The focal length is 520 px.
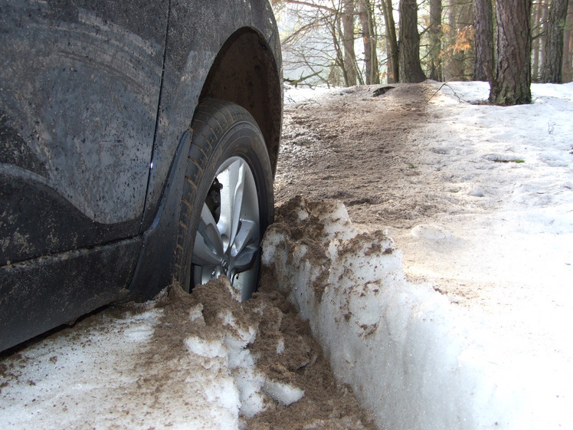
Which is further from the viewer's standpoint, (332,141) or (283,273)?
(332,141)

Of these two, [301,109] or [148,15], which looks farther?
[301,109]

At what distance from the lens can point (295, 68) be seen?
15439mm

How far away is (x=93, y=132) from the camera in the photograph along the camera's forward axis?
128cm

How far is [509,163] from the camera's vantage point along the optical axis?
15.7 feet

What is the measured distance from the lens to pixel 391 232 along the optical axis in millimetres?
3051

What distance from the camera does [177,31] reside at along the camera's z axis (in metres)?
1.55

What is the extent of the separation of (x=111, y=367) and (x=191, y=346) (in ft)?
0.80

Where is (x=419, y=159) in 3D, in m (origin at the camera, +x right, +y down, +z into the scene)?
(1.33, -0.56, 5.20)

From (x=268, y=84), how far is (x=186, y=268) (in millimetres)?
1226

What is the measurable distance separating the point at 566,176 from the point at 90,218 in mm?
3988

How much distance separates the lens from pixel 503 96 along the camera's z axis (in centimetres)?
735

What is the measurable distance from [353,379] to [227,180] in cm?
97

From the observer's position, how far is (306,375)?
1896 millimetres

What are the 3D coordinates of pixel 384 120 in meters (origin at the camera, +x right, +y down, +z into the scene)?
(1.28, -1.23, 6.77)

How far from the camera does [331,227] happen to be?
2439mm

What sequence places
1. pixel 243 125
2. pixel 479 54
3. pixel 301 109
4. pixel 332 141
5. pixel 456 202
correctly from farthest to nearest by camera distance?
pixel 479 54 → pixel 301 109 → pixel 332 141 → pixel 456 202 → pixel 243 125

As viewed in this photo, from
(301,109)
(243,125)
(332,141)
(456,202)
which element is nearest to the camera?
(243,125)

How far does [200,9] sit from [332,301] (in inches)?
44.8

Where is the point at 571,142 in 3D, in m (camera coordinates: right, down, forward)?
(2.95, -0.74, 5.38)

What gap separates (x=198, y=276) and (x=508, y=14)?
684 cm

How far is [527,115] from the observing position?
653 cm
